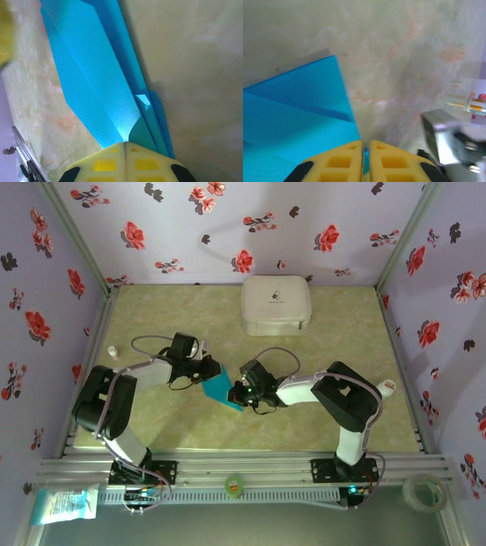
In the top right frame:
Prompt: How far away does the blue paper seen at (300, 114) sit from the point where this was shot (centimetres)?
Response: ~10.0 cm

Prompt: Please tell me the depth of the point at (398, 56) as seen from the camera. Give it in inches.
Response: ~7.0 in

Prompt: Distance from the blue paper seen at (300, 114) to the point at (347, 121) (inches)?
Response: ~1.7 in

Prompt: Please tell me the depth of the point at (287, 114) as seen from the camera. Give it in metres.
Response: ~0.094 m

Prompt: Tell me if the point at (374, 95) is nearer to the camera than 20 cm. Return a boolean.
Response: True

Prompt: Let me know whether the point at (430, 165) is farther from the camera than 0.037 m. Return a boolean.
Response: True

